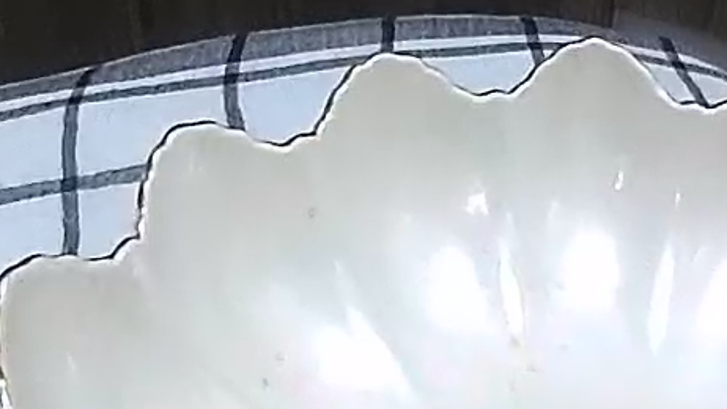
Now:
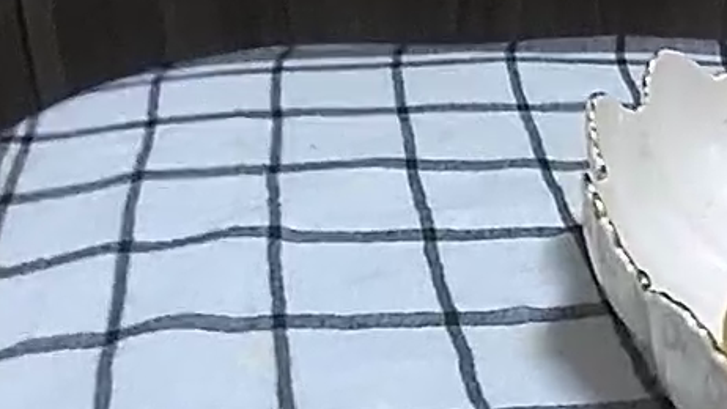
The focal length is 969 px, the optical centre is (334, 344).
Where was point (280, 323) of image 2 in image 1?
out of view
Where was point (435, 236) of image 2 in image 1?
out of view
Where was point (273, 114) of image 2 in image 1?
out of view
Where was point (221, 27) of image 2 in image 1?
out of view
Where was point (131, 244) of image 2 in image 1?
out of view
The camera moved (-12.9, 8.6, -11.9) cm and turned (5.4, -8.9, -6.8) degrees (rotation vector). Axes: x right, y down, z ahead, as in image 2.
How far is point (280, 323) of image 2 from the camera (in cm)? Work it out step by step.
Match in image 1: out of view, so can't triangulate
Estimated depth ≈ 34.1 cm
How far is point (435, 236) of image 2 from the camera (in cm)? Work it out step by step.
Match in image 1: out of view, so can't triangulate
Estimated depth ≈ 38.2 cm
